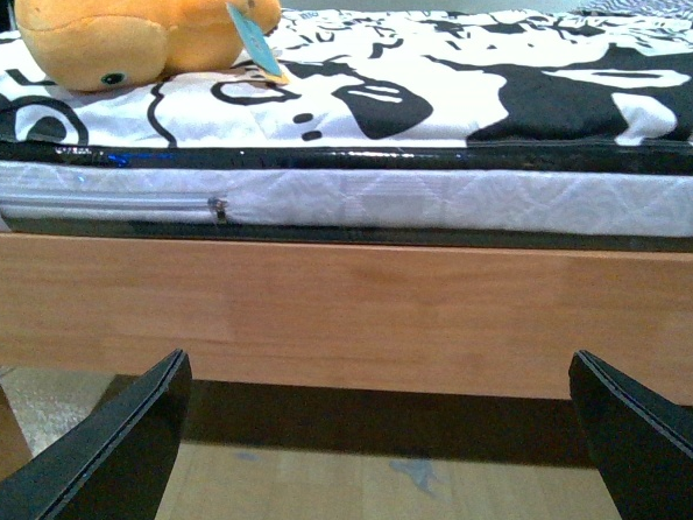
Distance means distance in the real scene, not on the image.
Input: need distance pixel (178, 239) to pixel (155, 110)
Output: It's about 9.5 cm.
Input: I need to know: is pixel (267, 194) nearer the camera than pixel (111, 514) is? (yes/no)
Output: No.
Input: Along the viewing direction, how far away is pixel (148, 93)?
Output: I'd say 34.0 cm.
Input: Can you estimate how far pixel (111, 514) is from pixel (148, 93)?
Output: Estimated: 33.4 cm.
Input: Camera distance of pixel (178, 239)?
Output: Approximately 35.4 cm.
